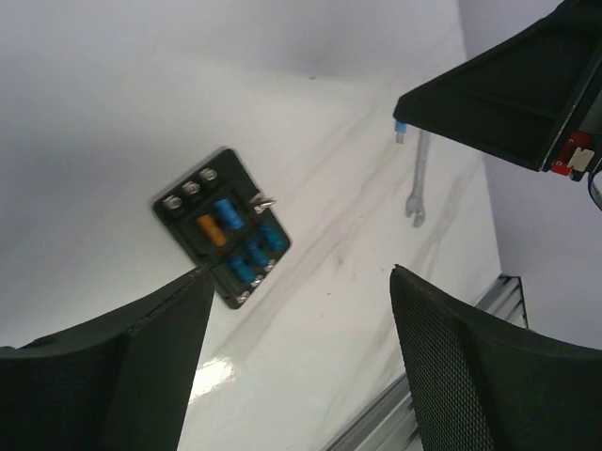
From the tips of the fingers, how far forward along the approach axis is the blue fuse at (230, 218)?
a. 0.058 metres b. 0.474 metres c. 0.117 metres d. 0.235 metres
a
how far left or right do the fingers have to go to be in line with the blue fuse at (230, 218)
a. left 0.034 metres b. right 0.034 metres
a
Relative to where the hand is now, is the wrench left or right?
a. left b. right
b
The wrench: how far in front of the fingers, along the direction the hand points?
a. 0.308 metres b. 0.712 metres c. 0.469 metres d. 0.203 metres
d
